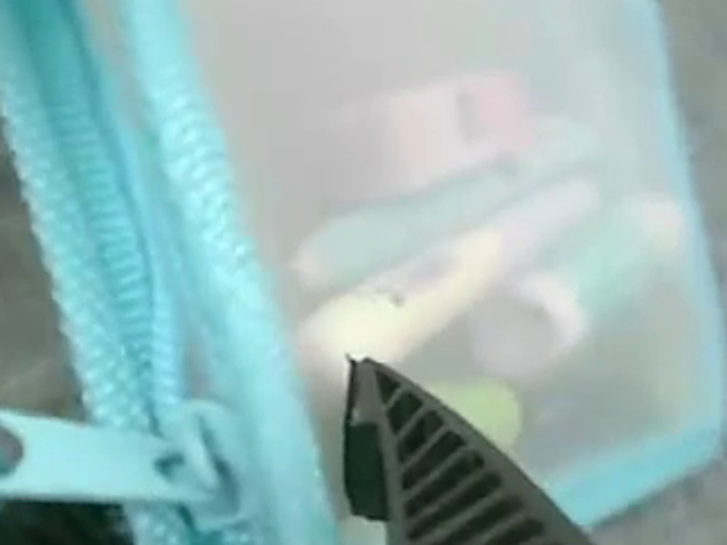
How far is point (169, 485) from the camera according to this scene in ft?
0.328

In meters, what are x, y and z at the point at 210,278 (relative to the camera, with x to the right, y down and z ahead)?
(-0.016, 0.001, 0.107)

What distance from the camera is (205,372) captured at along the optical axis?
0.108 metres

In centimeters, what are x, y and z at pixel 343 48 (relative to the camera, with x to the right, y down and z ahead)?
(-0.4, -4.7, 21.3)

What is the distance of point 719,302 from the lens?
27.8cm

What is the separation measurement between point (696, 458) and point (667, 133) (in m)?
0.100

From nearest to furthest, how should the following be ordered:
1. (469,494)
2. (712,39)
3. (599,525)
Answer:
(469,494)
(599,525)
(712,39)

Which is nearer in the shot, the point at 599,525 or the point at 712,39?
the point at 599,525

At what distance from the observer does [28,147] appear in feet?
0.356

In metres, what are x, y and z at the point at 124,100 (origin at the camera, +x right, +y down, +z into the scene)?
(-0.026, -0.019, 0.110)

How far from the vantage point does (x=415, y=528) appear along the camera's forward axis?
0.101m

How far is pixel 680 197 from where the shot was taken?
0.955 feet

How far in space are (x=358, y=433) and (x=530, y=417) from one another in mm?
104

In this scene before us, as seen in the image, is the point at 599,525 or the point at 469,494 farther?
the point at 599,525

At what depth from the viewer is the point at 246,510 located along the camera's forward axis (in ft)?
0.349

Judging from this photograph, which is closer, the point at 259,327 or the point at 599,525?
the point at 259,327

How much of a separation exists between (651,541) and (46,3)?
18.5 cm

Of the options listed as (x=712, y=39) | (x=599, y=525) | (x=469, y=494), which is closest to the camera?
(x=469, y=494)

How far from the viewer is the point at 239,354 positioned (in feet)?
0.356

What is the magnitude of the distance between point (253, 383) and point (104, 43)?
41 mm

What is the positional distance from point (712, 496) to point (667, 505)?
0.053ft

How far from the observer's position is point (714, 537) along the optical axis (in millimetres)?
247
